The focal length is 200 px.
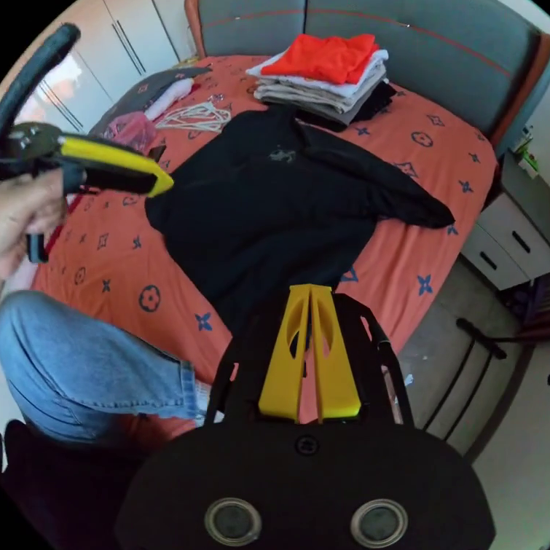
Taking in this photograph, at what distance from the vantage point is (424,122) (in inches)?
17.26

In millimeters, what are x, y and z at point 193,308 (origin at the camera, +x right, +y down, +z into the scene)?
(-177, 70, 423)

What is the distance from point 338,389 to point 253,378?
0.030 meters

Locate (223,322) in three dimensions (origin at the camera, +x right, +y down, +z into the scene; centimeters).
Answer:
(-10.1, 9.0, 38.4)

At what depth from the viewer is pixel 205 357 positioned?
0.394 m

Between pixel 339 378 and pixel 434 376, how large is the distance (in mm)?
1078

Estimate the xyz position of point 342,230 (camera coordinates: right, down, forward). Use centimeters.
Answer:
(12.5, -8.5, 36.7)

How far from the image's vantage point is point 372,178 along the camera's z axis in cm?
39.0

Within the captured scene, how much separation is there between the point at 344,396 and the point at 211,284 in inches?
14.93

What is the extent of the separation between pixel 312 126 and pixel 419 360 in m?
1.054

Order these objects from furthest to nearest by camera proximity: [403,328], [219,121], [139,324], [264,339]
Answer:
[219,121]
[139,324]
[403,328]
[264,339]

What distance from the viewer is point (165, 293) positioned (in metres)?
0.447

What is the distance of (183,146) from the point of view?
1.940 feet

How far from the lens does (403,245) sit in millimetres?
359

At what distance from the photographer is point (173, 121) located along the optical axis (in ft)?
2.227

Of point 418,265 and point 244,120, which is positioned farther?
point 244,120

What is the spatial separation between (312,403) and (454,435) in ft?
3.526

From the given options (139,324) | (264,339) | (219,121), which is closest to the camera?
(264,339)

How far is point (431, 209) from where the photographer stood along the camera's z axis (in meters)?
0.349

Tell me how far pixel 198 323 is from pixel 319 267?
273 millimetres

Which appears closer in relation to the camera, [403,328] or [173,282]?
[403,328]

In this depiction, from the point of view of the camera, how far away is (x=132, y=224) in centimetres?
52.9
